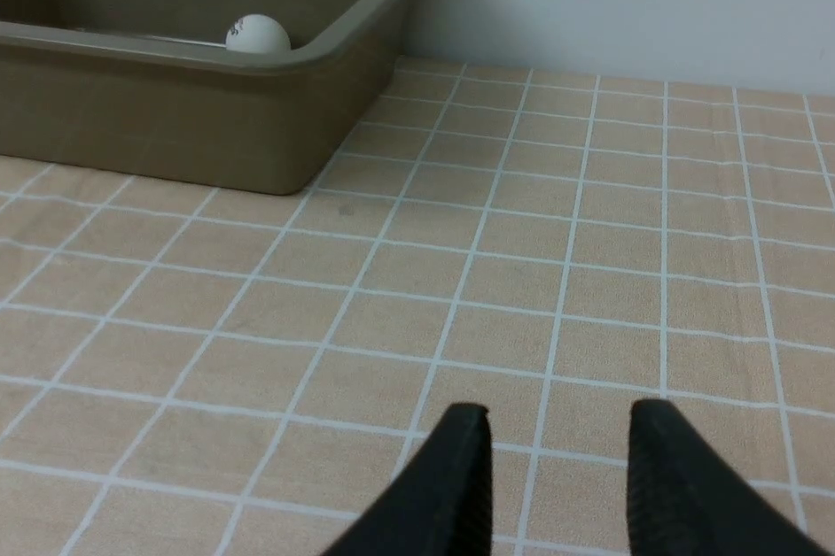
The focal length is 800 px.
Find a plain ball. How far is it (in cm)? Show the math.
Pixel: (256, 34)
Edge pixels: (227, 33), (286, 33)
Apparent size = 286 − 227 = 59 px
Real size ≈ 3.6 cm
Depth = focal length × real size / apparent size = 800 × 3.6 / 59 = 48.8 cm
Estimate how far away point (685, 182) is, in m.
0.467
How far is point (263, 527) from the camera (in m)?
0.267
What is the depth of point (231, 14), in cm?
56.3
